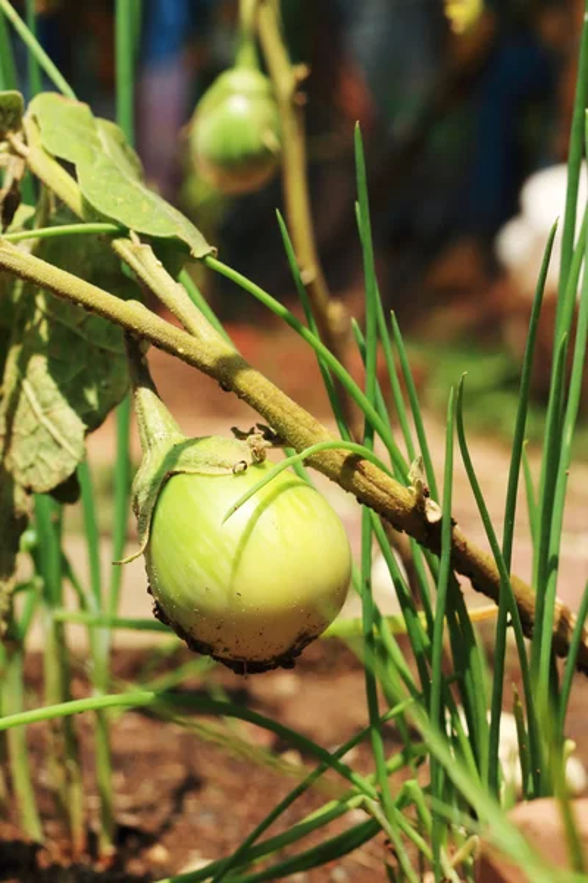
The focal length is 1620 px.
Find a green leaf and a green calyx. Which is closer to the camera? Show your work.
Green leaf: at (110, 171), depth ≈ 46.4 cm
Green calyx: at (172, 449), depth ≈ 41.3 cm
Comparison: 41.3 < 46.4
Closer to the camera: green calyx
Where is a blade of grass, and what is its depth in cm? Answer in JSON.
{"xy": [366, 515], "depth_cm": 47.6}
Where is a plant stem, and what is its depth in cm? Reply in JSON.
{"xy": [59, 676], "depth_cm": 64.1}
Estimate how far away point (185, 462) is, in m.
0.407
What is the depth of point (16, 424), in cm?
48.1
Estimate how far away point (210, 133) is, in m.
0.863
